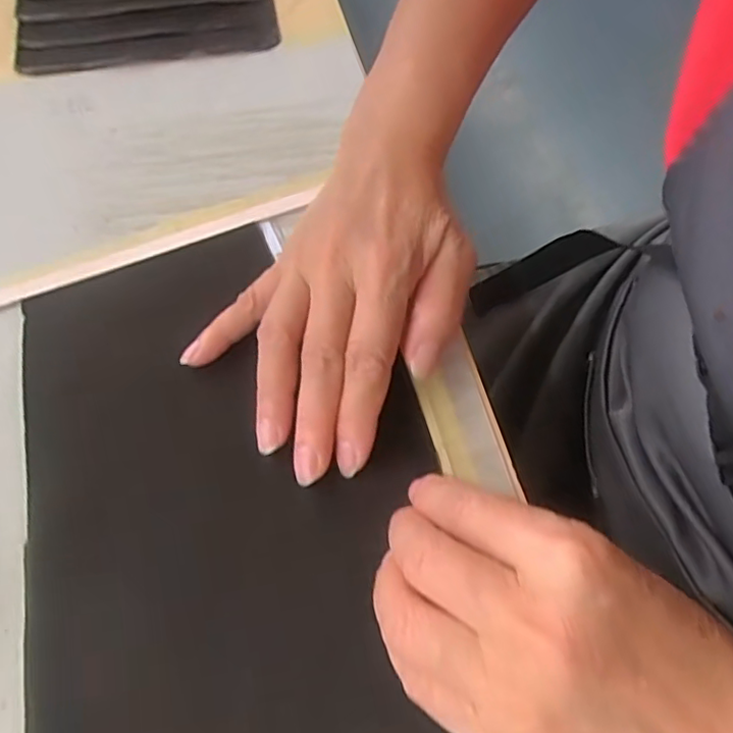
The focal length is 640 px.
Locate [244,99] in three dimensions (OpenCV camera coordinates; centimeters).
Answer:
(-7.5, -16.4, 38.3)

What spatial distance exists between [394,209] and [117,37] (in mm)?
262

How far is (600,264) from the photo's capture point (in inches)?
16.75

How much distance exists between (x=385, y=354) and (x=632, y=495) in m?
0.168

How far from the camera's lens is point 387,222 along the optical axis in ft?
0.924

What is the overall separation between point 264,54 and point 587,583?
36.5 cm

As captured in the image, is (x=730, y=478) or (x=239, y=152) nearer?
(x=730, y=478)

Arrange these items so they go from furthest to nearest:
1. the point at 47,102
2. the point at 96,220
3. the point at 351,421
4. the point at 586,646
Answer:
the point at 47,102 > the point at 96,220 > the point at 351,421 > the point at 586,646

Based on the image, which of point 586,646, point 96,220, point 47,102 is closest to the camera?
point 586,646

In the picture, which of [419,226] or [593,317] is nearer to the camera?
[419,226]

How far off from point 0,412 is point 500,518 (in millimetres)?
231

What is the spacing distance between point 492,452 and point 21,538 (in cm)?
20.0

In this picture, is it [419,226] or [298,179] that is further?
[298,179]

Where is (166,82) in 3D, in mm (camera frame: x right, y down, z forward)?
(-126, -179, 392)

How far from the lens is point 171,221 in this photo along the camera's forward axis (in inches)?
13.48

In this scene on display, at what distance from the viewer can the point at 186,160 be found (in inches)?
14.29

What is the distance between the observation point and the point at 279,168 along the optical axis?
0.361m

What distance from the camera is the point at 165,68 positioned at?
39.9cm

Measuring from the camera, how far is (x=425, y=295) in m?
0.278

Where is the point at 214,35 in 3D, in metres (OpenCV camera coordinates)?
(-0.100, -0.219, 0.410)

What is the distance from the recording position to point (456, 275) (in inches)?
11.14

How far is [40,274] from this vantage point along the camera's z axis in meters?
0.322

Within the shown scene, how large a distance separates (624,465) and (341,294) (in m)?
0.187
